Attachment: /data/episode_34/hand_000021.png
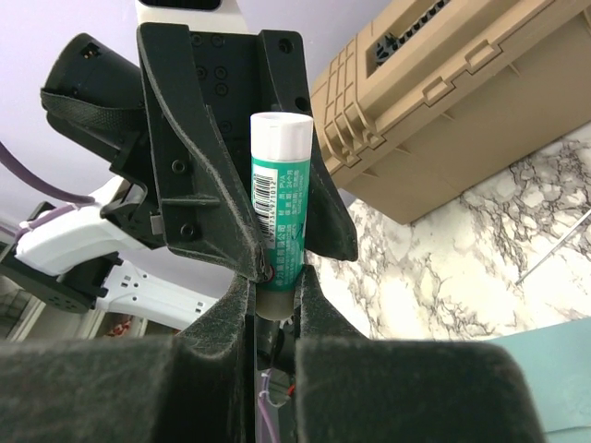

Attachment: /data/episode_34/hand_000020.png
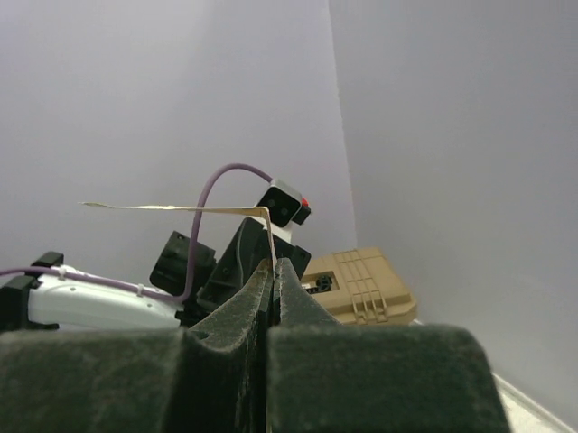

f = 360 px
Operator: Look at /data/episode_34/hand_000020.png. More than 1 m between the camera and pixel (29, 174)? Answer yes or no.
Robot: no
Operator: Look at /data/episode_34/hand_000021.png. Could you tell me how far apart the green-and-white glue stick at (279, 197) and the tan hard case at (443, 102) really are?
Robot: It comes to 0.330 m.
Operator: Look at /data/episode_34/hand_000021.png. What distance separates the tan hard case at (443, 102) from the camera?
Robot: 0.378 m or so.
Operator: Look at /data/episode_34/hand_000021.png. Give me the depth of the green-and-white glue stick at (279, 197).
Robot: I'd estimate 0.115 m.
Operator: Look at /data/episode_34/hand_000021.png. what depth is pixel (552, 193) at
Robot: Depth: 0.411 m.
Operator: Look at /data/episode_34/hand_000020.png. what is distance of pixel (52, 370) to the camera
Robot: Roughly 0.031 m.
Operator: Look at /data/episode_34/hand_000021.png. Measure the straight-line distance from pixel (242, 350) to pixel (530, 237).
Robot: approx 0.434 m
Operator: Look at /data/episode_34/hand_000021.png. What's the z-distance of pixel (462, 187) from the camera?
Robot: Its depth is about 0.504 m.
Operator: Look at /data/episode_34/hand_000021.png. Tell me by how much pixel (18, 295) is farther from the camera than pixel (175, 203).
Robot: Depth difference is 2.135 m.
